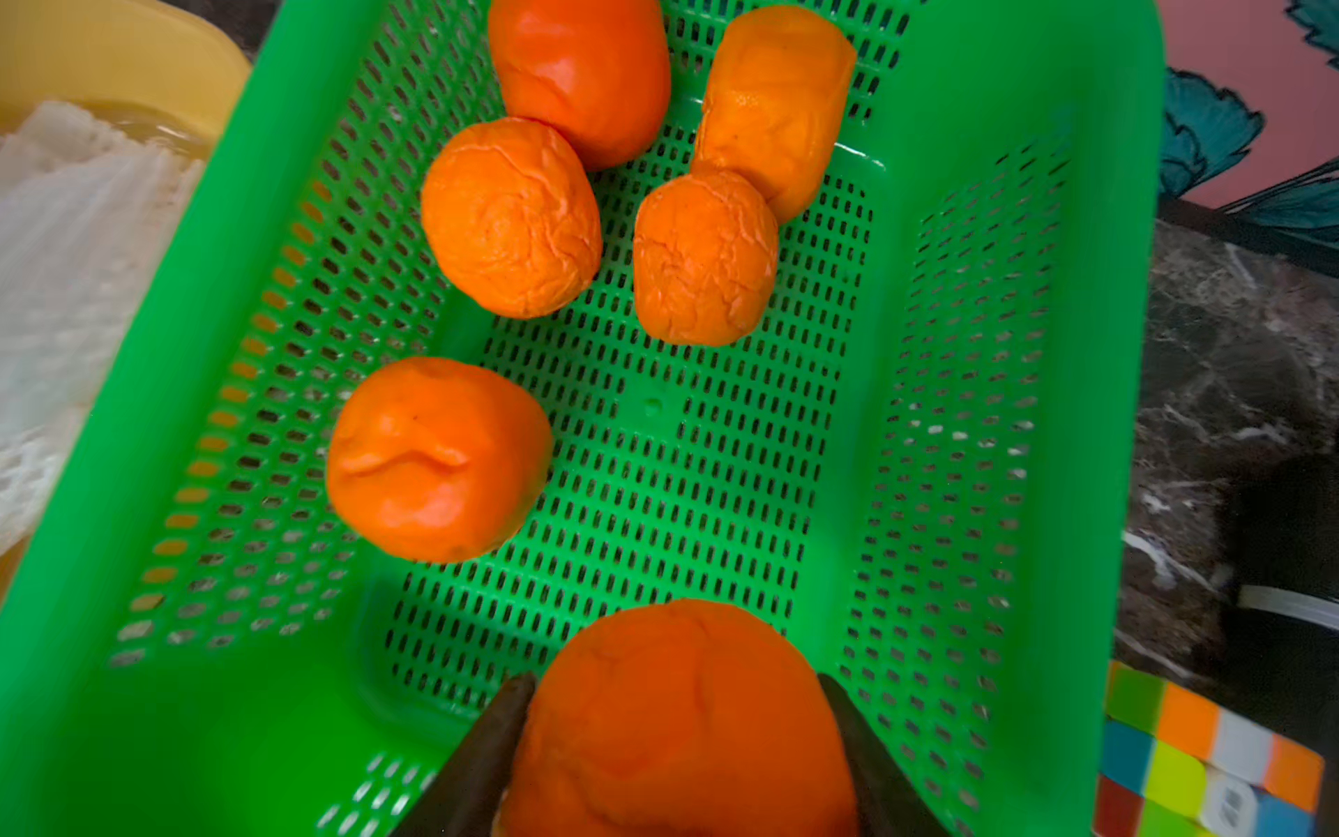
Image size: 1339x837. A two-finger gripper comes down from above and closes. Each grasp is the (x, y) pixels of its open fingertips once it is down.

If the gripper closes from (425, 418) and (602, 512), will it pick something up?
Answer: No

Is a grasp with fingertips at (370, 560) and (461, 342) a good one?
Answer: Yes

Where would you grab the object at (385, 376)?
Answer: [[425, 587], [490, 349]]

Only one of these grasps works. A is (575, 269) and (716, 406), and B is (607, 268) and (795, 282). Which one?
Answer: B

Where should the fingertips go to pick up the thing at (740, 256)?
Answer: [[607, 252], [792, 302]]

